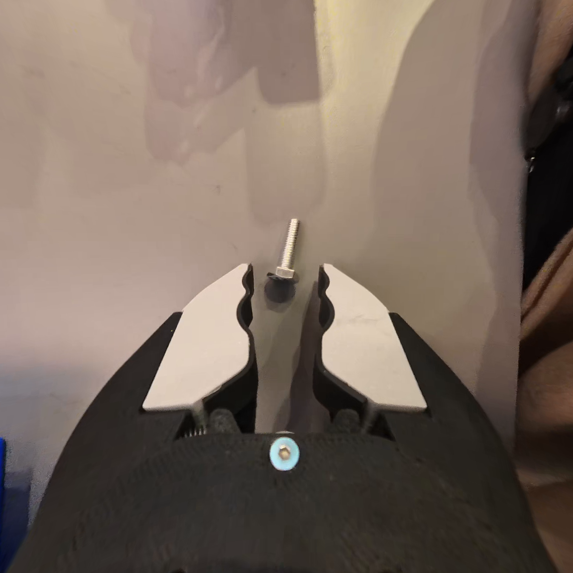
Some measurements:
Estimate how far from the lens the point at (374, 557) is. I need it in centimeters. Answer: 3.7
closer to camera: the point at (497, 283) or the point at (63, 138)? Answer: point at (63, 138)
Checking: how far is the point at (518, 145) from my camera right now (centimeters)? Answer: 16.4
